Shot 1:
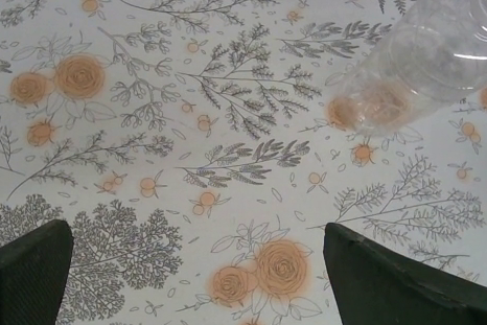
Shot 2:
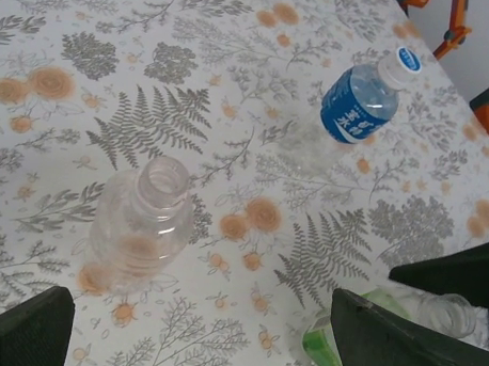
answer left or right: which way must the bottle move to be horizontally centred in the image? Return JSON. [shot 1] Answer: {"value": "left"}
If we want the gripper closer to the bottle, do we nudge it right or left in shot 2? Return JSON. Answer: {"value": "left"}
